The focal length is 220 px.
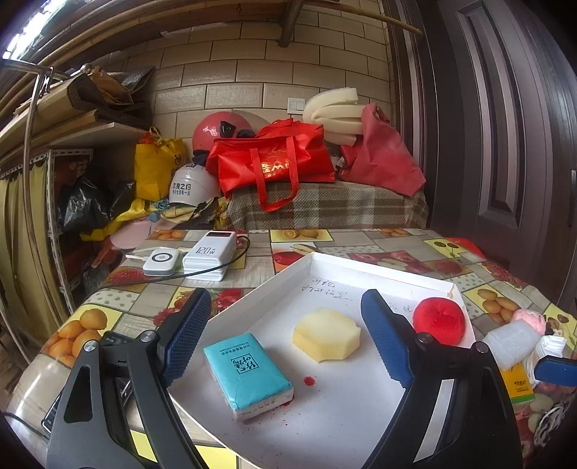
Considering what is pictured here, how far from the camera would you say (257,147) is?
0.670m

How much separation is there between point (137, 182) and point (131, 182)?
3.3 centimetres

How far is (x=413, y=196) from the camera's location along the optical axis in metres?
0.690

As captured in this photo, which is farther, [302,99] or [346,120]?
[302,99]

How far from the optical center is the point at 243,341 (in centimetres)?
18.0

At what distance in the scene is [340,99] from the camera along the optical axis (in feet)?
2.223

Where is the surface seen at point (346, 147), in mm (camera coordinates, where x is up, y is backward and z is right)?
(352, -815, 241)

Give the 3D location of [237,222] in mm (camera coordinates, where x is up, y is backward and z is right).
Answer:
(45, -717, -157)

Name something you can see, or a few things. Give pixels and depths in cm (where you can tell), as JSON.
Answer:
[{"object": "teal tissue pack", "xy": [249, 375], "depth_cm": 14.4}, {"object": "yellow sponge", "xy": [326, 335], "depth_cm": 19.8}, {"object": "table stand red bags", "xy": [277, 158], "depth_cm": 65.6}, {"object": "dark door", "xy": [505, 144]}, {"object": "yellow-green box", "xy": [518, 386]}, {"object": "red plush ball", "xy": [437, 320], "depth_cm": 18.0}]

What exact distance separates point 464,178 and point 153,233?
117.3 cm

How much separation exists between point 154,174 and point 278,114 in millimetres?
605

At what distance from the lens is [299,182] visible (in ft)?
2.275

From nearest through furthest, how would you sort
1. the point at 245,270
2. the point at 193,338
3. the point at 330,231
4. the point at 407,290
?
the point at 193,338, the point at 407,290, the point at 245,270, the point at 330,231

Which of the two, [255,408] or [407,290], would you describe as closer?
[255,408]

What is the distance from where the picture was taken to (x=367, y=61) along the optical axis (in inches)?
34.37

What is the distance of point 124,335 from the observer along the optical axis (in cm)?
19.1

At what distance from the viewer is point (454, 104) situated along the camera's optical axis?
61.8cm

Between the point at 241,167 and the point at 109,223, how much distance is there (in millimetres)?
570
